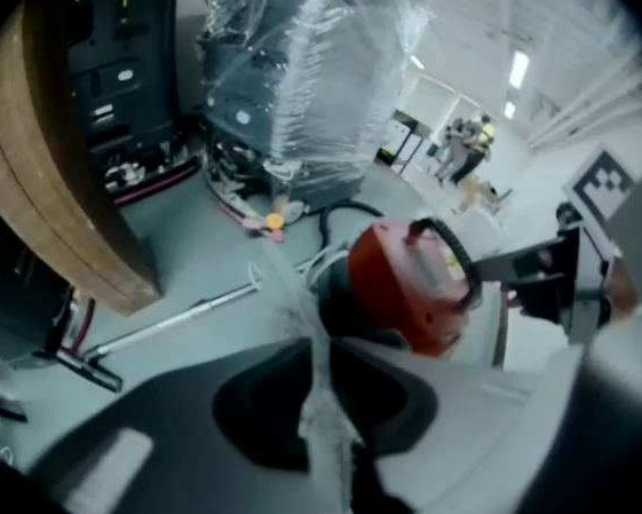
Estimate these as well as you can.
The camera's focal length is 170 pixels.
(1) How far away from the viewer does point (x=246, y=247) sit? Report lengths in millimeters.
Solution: It's 609 millimeters away.
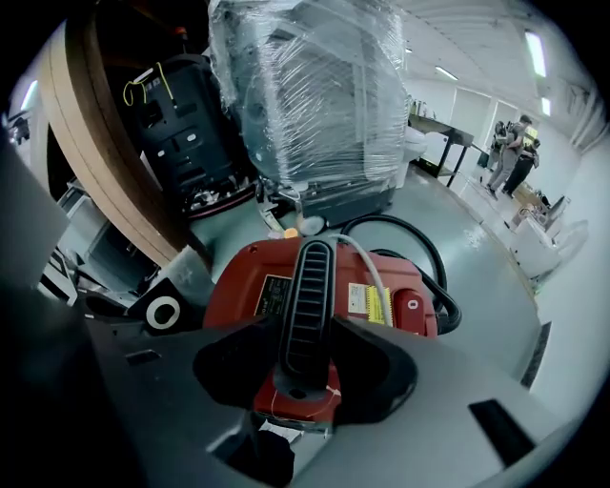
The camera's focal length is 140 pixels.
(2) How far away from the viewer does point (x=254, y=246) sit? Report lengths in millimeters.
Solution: It's 151 millimeters away.
